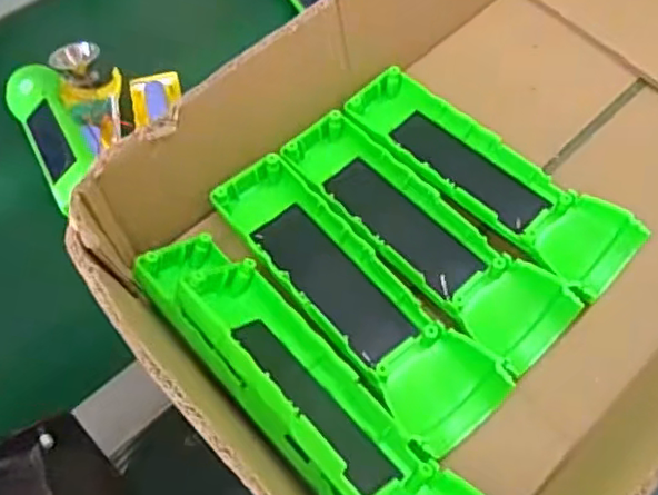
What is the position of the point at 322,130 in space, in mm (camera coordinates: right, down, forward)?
(-3, -63, 374)

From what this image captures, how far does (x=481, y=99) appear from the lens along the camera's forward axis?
47.0 cm

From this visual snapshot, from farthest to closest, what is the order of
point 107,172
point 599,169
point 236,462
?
point 599,169 > point 107,172 > point 236,462

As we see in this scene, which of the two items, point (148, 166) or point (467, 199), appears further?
point (467, 199)

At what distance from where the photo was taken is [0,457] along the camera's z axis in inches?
11.62

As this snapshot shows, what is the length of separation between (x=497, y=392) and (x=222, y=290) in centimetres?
12.8

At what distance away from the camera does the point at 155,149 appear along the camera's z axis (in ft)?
1.008

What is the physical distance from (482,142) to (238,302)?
156 millimetres

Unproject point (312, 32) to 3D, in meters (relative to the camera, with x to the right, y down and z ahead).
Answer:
(-0.008, -0.106, 0.340)

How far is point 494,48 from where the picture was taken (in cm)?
45.3

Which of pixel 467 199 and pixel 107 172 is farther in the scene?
pixel 467 199

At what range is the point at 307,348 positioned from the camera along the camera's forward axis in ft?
0.996

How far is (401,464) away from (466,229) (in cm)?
12.1

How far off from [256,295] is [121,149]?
8.7cm

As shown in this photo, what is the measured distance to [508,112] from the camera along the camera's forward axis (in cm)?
46.6

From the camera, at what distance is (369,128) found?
1.211ft

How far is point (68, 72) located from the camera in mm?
608

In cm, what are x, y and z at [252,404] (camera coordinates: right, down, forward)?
(-3.1, 6.3, 28.0)

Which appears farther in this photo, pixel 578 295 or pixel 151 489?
pixel 151 489

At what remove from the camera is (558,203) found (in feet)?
1.147

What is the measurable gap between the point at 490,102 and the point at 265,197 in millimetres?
196

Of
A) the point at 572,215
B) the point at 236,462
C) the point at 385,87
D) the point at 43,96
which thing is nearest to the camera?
the point at 236,462

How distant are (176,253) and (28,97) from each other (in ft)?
1.086
